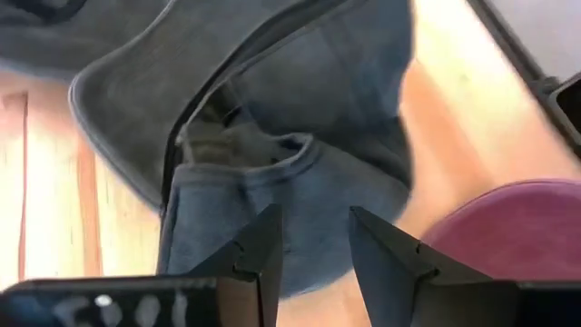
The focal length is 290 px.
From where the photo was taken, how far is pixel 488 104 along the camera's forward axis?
21.7cm

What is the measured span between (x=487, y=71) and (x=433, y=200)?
12.1 centimetres

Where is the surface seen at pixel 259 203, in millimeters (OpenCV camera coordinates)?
(-15, 16, 128)

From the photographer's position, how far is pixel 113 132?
0.176m

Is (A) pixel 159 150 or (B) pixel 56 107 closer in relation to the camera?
(A) pixel 159 150

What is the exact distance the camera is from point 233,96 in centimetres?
16.5

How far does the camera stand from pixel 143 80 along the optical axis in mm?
197

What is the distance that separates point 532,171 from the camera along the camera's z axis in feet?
0.652

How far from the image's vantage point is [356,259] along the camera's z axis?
9.6 cm

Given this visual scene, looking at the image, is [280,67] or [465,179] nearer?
[280,67]

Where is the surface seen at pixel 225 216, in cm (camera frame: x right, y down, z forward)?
(-2.9, 2.2, 12.7)

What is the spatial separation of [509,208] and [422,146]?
0.208ft

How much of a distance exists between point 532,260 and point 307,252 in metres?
0.131

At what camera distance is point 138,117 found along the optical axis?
0.186 m

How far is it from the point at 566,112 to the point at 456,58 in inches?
3.24

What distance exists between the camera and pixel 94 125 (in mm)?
172

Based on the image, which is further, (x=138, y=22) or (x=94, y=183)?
(x=138, y=22)

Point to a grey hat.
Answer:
(271, 118)
